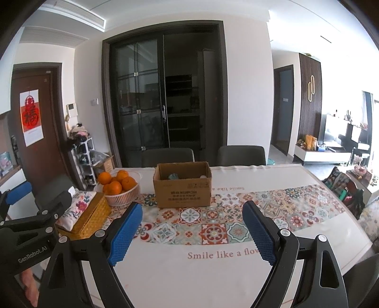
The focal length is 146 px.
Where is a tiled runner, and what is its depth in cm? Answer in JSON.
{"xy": [213, 225], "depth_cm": 52.0}
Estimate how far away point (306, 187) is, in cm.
65.6
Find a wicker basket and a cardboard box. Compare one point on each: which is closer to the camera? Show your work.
Wicker basket: pixel (91, 219), depth ≈ 43.2 cm
Cardboard box: pixel (182, 192), depth ≈ 57.8 cm
Comparison: 43.2 < 57.8
Closer: wicker basket
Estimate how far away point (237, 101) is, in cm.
151.7
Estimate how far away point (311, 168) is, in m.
2.180
